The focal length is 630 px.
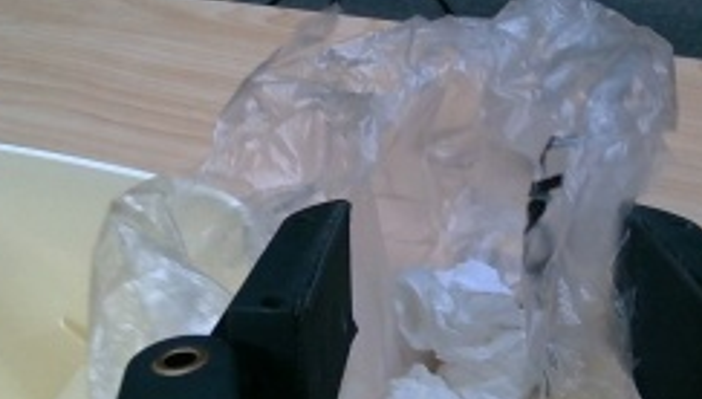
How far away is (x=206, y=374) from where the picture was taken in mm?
65

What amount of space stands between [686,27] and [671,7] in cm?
7.3

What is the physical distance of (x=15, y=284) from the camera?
0.251 metres

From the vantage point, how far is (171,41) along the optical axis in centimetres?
45.2

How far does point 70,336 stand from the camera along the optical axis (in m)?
0.286

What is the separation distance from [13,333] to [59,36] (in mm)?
286

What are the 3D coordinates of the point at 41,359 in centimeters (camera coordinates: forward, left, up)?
(28.1, 12.9, -6.8)

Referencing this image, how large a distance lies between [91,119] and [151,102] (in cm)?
3.9

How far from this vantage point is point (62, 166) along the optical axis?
18.4 centimetres

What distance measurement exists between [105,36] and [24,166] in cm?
31.0

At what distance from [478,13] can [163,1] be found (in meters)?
1.064

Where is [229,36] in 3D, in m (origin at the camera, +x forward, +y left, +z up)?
(0.445, 0.081, 0.112)

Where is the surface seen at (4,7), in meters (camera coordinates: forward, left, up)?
(0.521, 0.265, 0.148)

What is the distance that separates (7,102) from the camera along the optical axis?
0.446 meters

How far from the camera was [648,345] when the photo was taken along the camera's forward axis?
82 millimetres

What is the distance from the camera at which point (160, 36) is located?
45.9 cm

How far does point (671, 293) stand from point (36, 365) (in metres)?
0.272

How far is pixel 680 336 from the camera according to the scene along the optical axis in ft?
0.240
